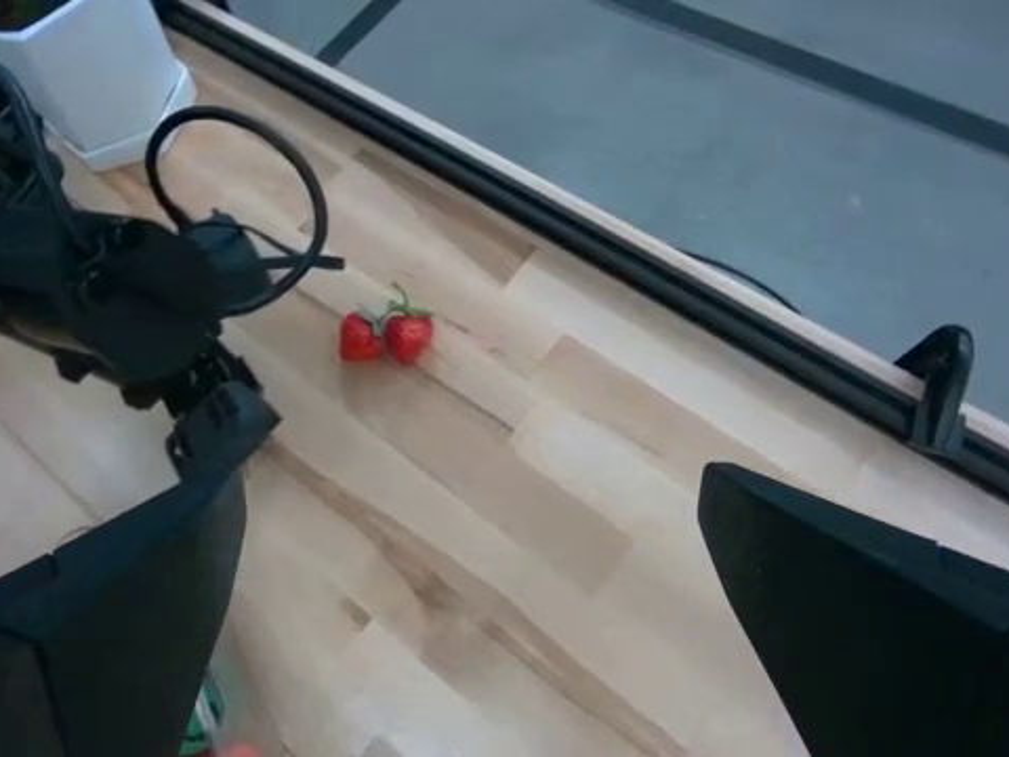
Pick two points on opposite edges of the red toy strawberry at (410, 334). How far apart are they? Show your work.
Physical span ≈ 3.5 cm
Edges: (387, 313), (426, 349)
Apparent span = √((426 - 387)² + (349 - 313)²) = 53 px
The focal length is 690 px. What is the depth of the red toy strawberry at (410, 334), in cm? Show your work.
Depth = focal length · physical span / apparent span = 690 · 3.5 / 53 = 45.6 cm
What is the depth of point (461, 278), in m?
0.492
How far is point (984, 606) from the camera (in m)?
0.063
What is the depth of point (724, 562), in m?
0.103
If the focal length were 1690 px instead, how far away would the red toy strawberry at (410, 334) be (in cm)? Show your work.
Depth = focal length · physical span / apparent span = 1690 · 3.5 / 53 = 111.6 cm
